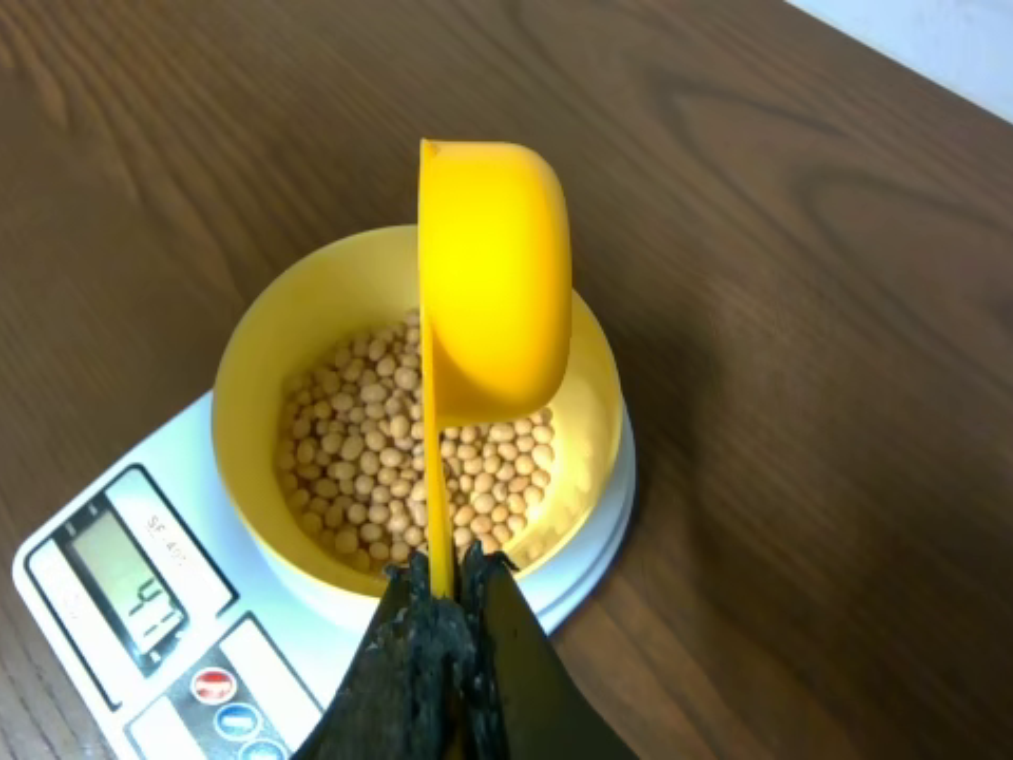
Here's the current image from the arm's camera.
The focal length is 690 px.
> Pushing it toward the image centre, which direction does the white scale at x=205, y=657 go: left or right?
right
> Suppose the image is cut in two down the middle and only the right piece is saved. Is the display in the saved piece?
no
